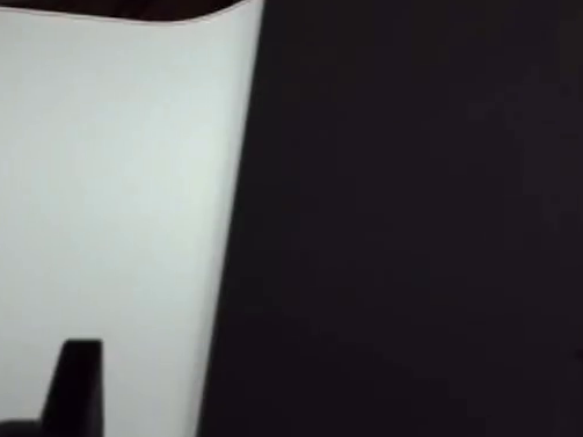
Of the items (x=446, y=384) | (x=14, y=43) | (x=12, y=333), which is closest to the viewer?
(x=14, y=43)

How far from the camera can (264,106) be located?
0.528m

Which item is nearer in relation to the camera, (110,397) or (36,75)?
(36,75)

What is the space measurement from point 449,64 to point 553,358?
21.1cm

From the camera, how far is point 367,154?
54.3 centimetres

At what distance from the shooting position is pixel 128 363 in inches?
21.86

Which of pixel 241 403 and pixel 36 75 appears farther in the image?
pixel 241 403

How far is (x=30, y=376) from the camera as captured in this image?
549mm

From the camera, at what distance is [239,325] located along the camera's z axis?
55.9 centimetres

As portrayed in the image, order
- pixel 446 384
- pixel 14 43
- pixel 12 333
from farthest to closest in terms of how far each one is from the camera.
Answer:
pixel 446 384 → pixel 12 333 → pixel 14 43

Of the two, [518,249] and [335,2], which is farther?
[518,249]

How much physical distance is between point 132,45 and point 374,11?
0.145m

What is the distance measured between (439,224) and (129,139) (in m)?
0.204

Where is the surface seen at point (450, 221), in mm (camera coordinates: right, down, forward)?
(99, 3, 561)

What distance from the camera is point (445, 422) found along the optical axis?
1.952ft

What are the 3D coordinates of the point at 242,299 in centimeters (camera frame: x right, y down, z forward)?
(-3.3, 5.3, 55.5)

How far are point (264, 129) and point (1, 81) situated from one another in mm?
163

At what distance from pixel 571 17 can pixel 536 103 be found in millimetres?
52

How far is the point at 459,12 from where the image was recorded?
532 millimetres

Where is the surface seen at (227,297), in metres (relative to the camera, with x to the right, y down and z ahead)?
(-0.042, 0.052, 0.553)

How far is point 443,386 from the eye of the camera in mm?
588

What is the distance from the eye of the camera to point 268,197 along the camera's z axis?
0.542m

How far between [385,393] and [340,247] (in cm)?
10.9
